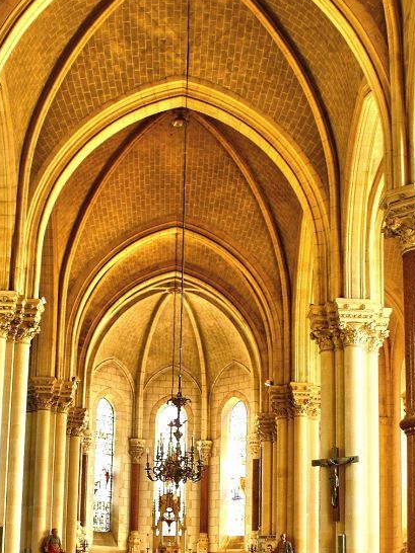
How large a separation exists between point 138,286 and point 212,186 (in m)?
6.15

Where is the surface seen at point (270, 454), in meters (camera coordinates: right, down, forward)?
(1.76, 4.97, 29.94)

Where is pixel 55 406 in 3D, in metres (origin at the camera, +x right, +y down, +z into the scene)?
(-3.91, 3.35, 27.46)

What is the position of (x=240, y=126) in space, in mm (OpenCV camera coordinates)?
(746, -3362, 24041)

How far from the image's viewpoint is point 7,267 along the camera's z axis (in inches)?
820

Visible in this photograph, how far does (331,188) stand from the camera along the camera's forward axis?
21.5 metres

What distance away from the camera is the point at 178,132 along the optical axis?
27.4 meters

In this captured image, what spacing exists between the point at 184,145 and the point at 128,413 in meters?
16.1

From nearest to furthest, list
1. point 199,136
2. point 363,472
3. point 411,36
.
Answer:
point 411,36
point 363,472
point 199,136

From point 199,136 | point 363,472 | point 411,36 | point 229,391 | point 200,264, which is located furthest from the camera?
point 229,391

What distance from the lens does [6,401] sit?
787 inches

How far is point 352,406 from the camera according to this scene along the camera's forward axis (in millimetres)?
20007

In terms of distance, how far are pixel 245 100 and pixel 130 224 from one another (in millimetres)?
7561

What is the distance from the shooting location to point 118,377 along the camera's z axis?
4090 cm

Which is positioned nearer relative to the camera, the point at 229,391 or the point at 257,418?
the point at 257,418

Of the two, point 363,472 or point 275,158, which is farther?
point 275,158

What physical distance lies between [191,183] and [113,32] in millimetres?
7547

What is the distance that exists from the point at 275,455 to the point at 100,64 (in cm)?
1232

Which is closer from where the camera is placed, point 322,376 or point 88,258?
point 322,376

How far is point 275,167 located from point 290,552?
31.0ft

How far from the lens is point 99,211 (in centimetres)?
2906

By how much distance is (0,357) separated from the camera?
65.4 ft

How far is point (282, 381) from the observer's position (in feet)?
94.5
